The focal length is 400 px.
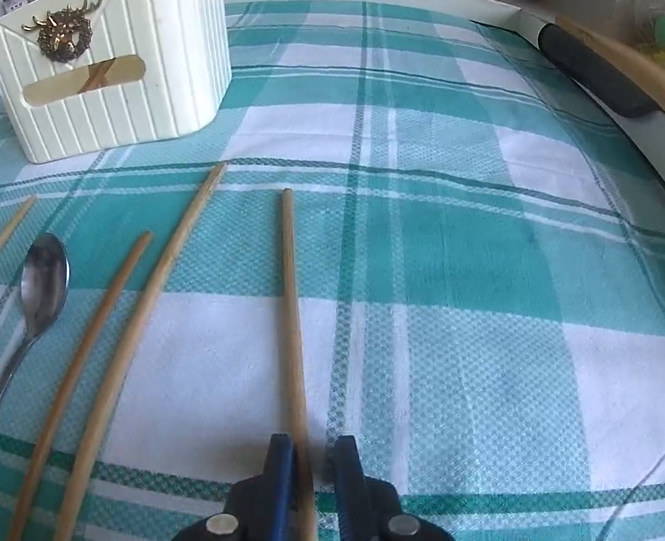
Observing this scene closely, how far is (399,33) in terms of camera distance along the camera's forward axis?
1.485 feet

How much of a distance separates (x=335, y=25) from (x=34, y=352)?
0.50 m

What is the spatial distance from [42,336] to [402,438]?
15.9 centimetres

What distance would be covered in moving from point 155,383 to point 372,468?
8.4 centimetres

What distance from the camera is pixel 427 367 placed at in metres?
0.14

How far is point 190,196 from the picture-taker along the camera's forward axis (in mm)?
206

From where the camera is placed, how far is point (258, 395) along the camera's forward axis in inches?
5.26

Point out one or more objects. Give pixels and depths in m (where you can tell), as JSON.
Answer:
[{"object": "wooden board", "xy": [637, 70]}, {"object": "smaller spoon", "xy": [38, 286], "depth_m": 0.145}, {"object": "wooden chopstick", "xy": [293, 345], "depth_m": 0.147}]

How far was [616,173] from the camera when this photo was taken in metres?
0.26

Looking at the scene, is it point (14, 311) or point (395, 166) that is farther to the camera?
point (395, 166)

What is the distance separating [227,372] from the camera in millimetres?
139

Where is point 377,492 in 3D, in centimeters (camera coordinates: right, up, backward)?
(1.1, -5.1, -8.3)

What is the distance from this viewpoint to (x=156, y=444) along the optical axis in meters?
0.12

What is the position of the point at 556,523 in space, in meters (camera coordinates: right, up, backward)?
(0.080, -0.083, -0.103)

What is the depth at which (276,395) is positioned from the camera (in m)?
0.13

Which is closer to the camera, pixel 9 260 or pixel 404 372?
pixel 404 372

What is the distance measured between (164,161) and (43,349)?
0.452 ft

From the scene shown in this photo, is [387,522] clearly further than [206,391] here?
No
